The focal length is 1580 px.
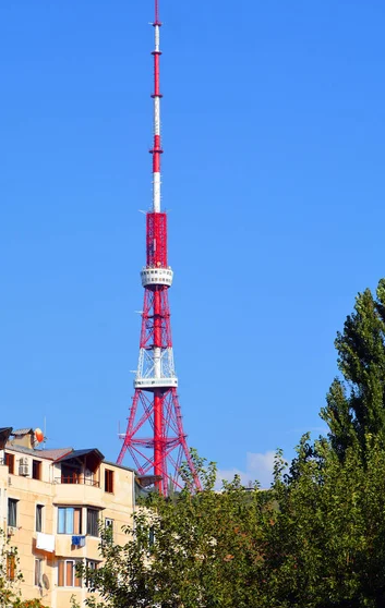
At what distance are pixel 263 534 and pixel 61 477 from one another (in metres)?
23.8

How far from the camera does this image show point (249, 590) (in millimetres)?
52698

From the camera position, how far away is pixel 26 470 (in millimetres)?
73932

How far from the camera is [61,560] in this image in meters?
75.5

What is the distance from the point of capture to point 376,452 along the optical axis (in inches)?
2289

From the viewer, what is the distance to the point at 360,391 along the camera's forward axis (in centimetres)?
6838

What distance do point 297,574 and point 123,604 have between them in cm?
585

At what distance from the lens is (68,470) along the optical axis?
77.7m

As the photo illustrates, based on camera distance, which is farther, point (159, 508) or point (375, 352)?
point (375, 352)

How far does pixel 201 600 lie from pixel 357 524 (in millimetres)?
6701

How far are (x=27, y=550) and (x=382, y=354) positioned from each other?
61.8 feet

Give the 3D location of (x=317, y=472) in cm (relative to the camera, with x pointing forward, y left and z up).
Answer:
(5711, -453, -608)

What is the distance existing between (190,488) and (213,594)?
5169 mm

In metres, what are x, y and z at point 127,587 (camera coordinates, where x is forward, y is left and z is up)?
(52.90, 2.19, -9.49)

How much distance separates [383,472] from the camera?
187 ft

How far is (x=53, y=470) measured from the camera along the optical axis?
7649cm

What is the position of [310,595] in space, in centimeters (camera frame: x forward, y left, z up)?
(5226, -389, -963)

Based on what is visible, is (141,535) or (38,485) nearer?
(141,535)

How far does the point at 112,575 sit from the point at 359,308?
70.7 feet

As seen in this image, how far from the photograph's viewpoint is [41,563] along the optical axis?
74.5 meters
